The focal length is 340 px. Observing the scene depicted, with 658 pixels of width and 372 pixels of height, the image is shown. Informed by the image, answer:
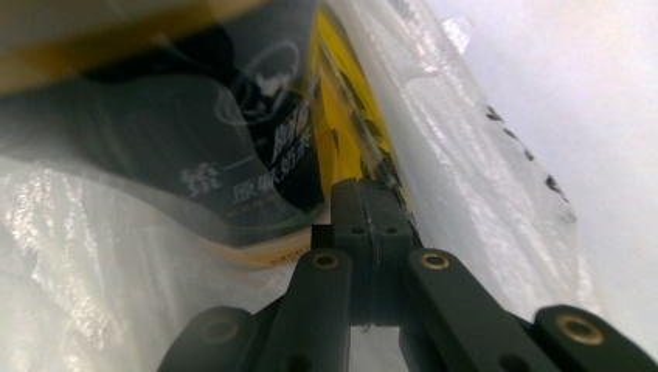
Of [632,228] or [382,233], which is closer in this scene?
[382,233]

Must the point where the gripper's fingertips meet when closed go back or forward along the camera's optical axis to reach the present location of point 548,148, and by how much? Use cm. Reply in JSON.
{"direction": "forward", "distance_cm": 3.2}

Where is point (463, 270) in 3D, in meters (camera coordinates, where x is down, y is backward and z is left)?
(0.017, -0.068, -0.027)

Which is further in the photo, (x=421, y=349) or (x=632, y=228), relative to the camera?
(x=632, y=228)

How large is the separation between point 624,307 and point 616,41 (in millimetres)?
124

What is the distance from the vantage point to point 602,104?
5.90 inches

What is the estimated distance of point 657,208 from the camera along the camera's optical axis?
0.133 metres

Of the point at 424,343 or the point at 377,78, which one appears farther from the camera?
the point at 377,78

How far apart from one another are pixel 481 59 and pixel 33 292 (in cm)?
20.4

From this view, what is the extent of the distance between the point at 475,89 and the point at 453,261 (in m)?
0.114

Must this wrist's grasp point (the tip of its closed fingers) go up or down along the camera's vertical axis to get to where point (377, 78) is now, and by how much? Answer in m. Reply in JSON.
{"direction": "up", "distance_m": 0.058}

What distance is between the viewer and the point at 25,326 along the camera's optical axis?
0.105m

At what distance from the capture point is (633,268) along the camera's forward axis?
0.412 feet

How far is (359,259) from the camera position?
78 mm

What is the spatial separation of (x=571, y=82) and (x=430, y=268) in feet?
0.461

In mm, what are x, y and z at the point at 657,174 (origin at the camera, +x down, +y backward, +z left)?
(-5, -138, -135)

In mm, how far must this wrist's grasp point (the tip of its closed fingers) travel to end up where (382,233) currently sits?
34

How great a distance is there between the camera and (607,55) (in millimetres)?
158

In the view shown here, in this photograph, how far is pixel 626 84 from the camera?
0.153 meters

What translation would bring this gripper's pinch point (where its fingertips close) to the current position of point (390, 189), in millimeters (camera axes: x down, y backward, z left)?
(-5, 13, -9)

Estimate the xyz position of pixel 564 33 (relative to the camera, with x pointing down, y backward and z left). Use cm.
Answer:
(-7.5, -16.4, -11.5)

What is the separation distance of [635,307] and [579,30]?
12.8 cm

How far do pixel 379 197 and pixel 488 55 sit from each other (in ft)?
0.376

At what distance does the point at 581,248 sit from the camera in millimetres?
130

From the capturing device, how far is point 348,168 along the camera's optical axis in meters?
0.119
